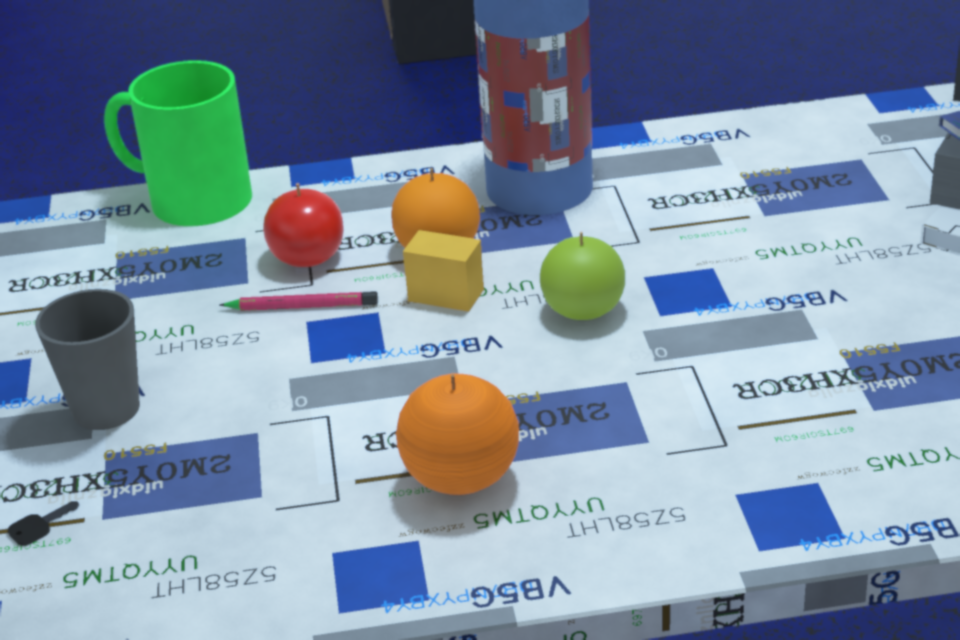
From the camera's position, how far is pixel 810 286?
1246mm

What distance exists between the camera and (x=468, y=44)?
322.7 centimetres

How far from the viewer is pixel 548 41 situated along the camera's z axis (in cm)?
126.6

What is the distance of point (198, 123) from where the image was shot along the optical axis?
51.90 inches

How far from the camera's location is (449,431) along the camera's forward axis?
103.1cm

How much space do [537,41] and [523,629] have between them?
0.48 m

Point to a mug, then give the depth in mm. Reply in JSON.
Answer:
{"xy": [186, 142], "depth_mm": 1324}

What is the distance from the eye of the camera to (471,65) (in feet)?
10.54

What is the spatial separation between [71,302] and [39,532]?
17.0 cm

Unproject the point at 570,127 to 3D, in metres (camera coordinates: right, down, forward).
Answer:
(0.071, -0.150, 1.316)

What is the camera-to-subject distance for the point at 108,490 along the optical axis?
1.10 meters

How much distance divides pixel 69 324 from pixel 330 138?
187.9 centimetres

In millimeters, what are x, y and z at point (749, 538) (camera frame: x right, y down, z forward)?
(164, 133, 1027)

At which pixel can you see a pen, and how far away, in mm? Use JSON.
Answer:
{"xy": [303, 301], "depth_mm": 1255}

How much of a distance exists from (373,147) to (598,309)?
1813 mm

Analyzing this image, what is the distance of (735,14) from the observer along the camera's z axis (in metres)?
3.33

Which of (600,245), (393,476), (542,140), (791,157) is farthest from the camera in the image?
(791,157)

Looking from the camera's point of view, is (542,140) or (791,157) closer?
(542,140)

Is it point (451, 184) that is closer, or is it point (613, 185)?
point (451, 184)
